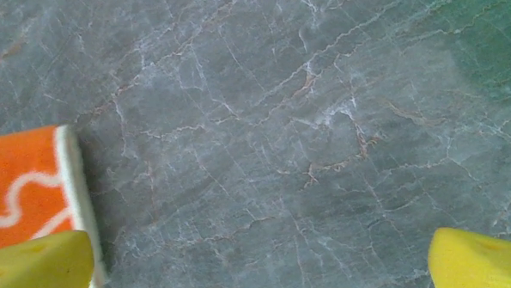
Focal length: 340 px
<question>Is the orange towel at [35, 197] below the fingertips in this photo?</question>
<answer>No.</answer>
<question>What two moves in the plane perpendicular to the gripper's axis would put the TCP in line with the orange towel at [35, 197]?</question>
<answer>Left: 5.8 in, down: 2.7 in.</answer>
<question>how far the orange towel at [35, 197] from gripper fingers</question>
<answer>7.6 in.</answer>
